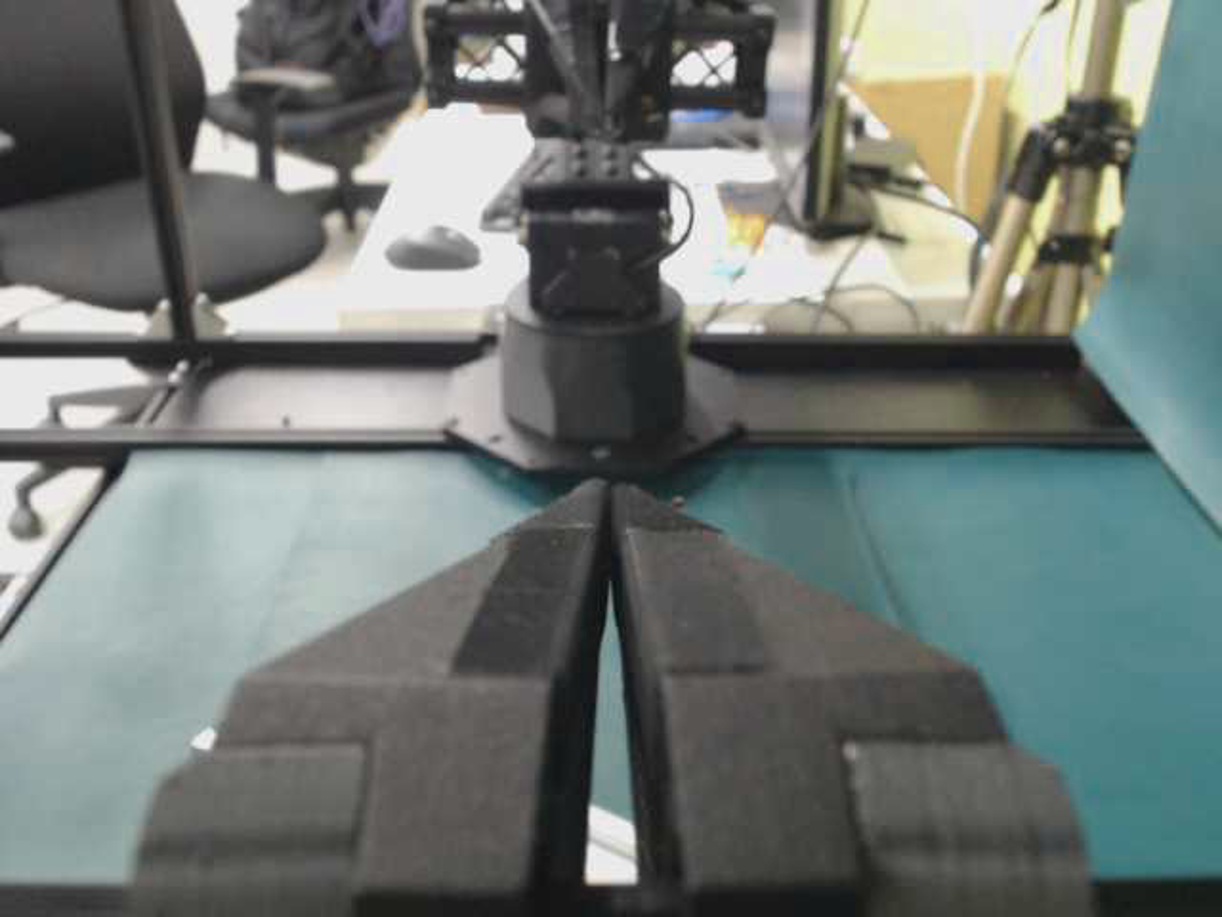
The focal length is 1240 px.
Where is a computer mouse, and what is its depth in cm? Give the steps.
Pixel: (440, 247)
Opposite edges: (388, 248), (478, 248)
Size in the image = 478 - 388 = 90 px
Physical size ≈ 10.2 cm
Distance from the camera = focal length · physical size / size in the image = 1240 · 10.2 / 90 = 140.5 cm
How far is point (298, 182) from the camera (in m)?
3.39
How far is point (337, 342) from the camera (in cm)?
96.5
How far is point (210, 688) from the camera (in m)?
0.61
